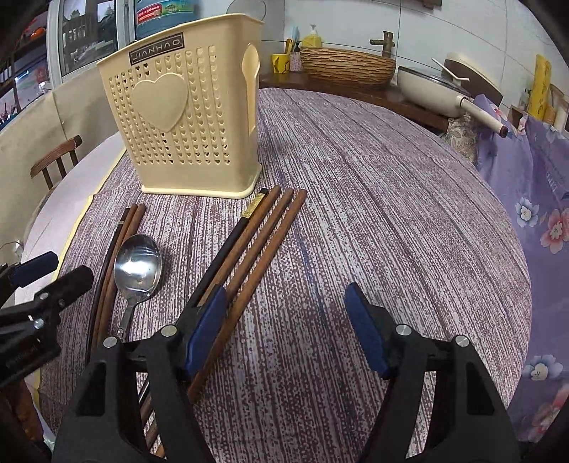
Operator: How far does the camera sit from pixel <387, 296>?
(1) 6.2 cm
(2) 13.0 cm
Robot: 2
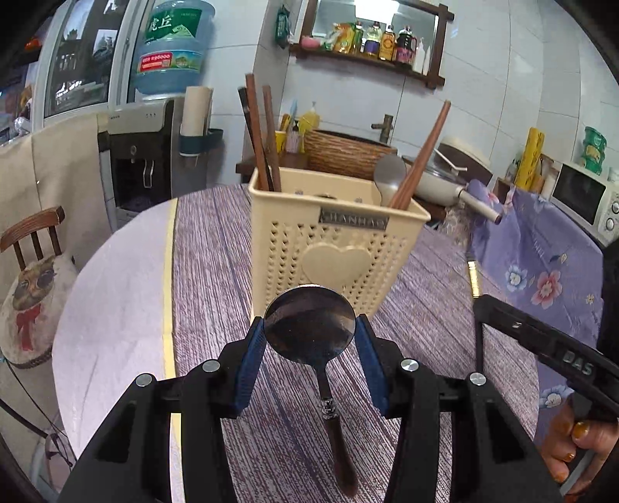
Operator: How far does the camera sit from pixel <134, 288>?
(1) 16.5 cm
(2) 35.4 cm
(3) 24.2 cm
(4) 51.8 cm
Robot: 3
